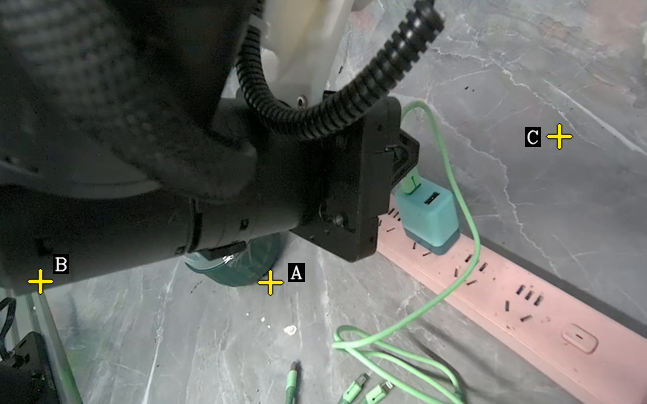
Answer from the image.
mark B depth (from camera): 11.2 cm
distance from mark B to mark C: 36.3 cm
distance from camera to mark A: 37.0 cm
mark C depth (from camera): 30.5 cm
